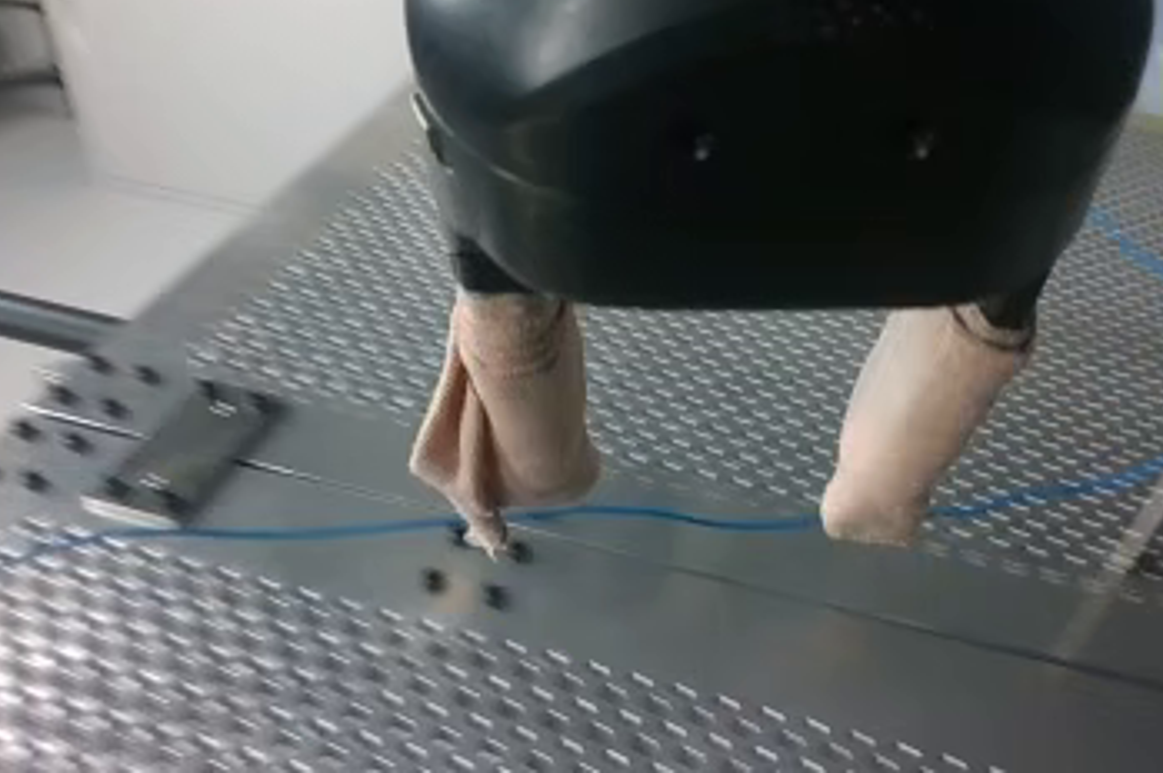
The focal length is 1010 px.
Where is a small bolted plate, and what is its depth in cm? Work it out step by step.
Pixel: (154, 491)
Edge pixels: (123, 519), (256, 393)
Size in the image = √((256 - 123)² + (519 - 393)²) = 183 px
True size ≈ 9.8 cm
Distance = focal length × true size / size in the image = 1010 × 9.8 / 183 = 54.1 cm
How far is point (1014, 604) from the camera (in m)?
0.508
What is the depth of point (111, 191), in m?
1.937
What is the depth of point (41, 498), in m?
0.499
